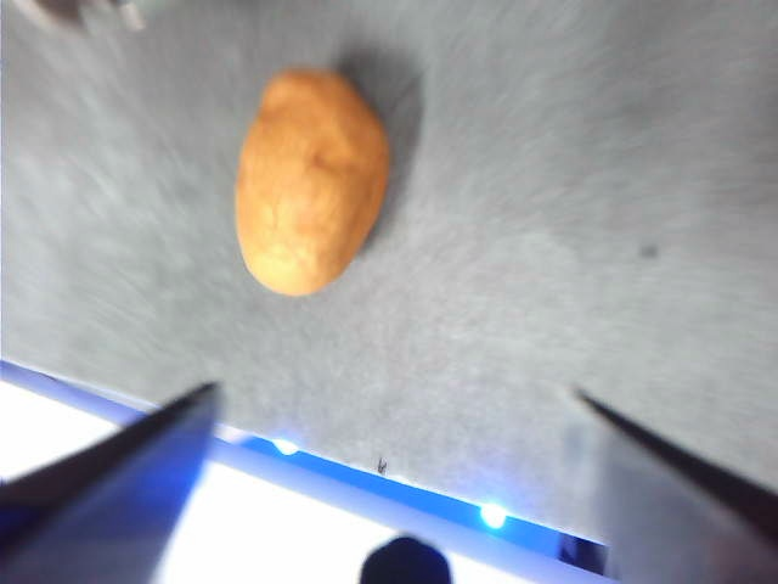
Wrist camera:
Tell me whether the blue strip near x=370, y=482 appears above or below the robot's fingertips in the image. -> In the image, the blue strip near x=370, y=482 is below the robot's fingertips.
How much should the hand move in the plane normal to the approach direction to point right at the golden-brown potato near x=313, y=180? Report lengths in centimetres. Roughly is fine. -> Shift 3cm left and 4cm up.
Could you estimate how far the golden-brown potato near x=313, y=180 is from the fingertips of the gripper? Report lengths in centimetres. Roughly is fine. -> 11cm away.
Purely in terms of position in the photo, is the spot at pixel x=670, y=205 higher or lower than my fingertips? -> The spot at pixel x=670, y=205 is higher in the photo.
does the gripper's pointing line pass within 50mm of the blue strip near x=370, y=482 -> no
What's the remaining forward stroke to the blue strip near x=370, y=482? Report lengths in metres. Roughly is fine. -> Approximately 0.12m.
